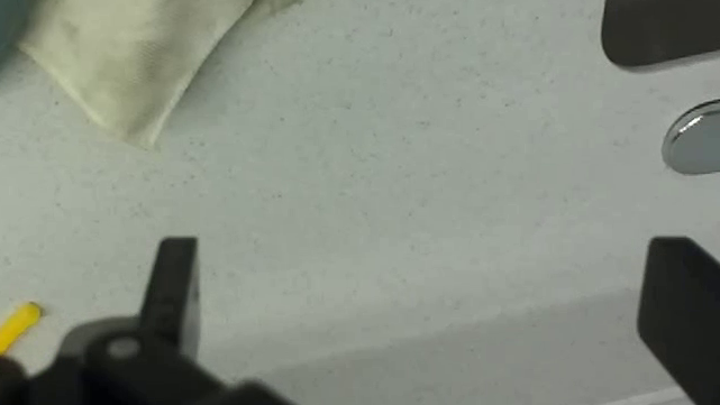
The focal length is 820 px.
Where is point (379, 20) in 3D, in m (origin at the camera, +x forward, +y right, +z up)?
(0.489, 0.011, 0.108)

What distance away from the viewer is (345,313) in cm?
63.4

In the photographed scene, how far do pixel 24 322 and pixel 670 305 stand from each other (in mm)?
483

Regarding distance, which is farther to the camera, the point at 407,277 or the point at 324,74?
the point at 407,277

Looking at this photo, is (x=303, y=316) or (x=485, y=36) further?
(x=303, y=316)

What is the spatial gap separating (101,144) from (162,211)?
0.07 metres

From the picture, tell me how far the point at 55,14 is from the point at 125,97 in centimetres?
5.5

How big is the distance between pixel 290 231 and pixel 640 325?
0.42m

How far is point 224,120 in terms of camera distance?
498 mm

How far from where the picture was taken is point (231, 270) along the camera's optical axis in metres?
0.58

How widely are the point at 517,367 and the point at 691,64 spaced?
0.26 meters

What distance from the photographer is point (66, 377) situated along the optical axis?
11.3cm

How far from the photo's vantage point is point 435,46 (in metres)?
0.51

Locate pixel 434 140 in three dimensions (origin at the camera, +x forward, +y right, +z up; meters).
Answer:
(0.557, 0.048, 0.041)

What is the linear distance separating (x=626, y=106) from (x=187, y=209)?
1.007ft

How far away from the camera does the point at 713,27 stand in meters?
0.58

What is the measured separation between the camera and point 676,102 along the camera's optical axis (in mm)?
599

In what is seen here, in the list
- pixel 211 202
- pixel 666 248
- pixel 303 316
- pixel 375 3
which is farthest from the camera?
pixel 303 316

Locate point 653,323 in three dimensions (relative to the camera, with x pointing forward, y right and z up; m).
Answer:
(0.164, 0.054, -0.022)

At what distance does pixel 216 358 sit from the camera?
0.62 metres

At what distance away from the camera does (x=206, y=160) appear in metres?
0.51

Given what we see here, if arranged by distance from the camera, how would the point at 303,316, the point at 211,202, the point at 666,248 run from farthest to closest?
the point at 303,316 → the point at 211,202 → the point at 666,248
